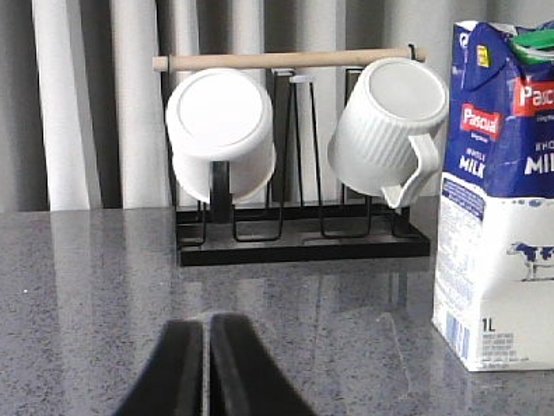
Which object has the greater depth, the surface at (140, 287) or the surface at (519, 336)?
the surface at (140, 287)
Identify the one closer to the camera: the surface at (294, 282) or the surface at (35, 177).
the surface at (294, 282)
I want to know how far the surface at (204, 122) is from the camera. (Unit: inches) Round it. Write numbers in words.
twenty-one inches
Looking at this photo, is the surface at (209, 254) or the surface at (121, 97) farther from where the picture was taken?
the surface at (121, 97)
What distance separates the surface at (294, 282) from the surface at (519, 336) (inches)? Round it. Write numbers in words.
seven inches
